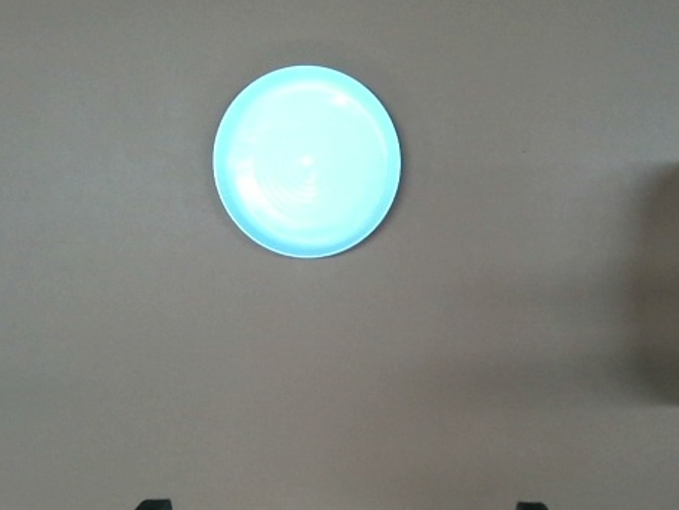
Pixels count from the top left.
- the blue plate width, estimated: 18 centimeters.
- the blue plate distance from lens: 58 centimeters.
